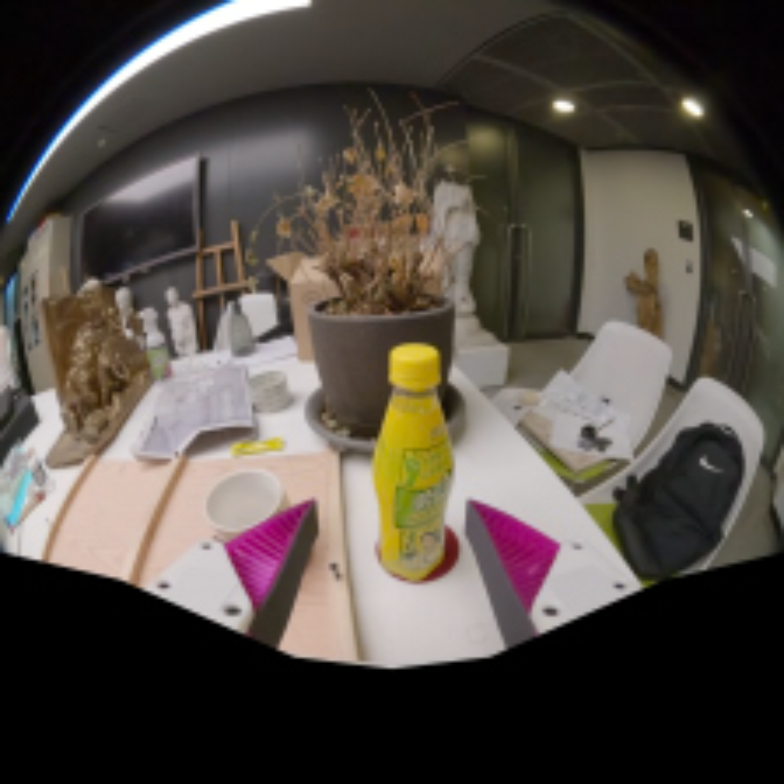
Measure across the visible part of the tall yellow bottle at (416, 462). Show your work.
True size ≈ 5.4 cm
Opposite edges: (376, 462), (453, 462)
Size in pixels = 453 - 376 = 77 px
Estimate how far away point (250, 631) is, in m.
0.057
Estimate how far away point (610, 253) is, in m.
2.614
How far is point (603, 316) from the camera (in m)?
3.014
